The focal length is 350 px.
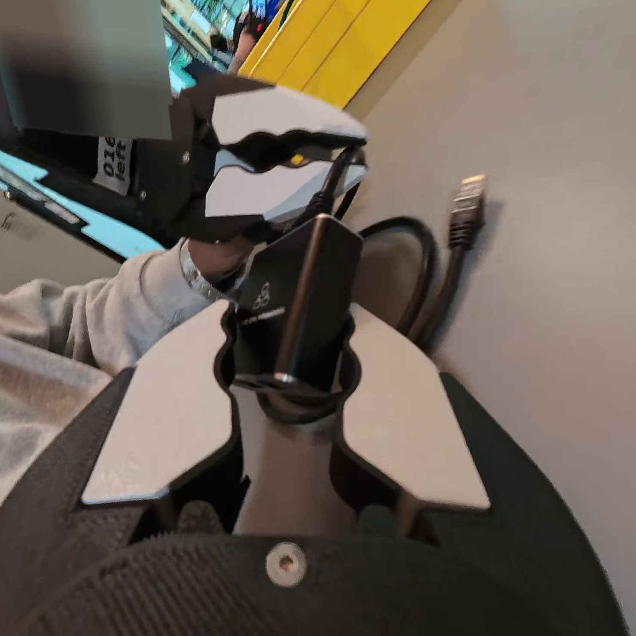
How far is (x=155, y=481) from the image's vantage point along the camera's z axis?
0.204 feet

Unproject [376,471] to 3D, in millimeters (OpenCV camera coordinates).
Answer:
(11, 30, 69)

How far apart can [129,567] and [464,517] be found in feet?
0.181

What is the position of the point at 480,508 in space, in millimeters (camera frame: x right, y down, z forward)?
(29, 34, 65)

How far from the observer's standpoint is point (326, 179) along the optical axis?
164mm

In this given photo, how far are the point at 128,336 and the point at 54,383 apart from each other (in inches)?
3.18

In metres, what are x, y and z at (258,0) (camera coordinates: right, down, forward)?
(-0.147, -0.750, 0.828)

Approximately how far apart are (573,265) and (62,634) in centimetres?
17.2

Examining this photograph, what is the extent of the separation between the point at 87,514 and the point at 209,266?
254mm

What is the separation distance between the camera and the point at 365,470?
69 mm

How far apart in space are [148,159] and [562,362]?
0.785ft

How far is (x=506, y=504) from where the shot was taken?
0.216 ft

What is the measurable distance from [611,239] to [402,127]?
20.4 cm

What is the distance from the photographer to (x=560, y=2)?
0.748 feet

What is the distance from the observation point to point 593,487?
10.4cm

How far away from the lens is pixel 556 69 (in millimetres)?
201

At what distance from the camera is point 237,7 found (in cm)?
476.0

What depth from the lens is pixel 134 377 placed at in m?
0.085
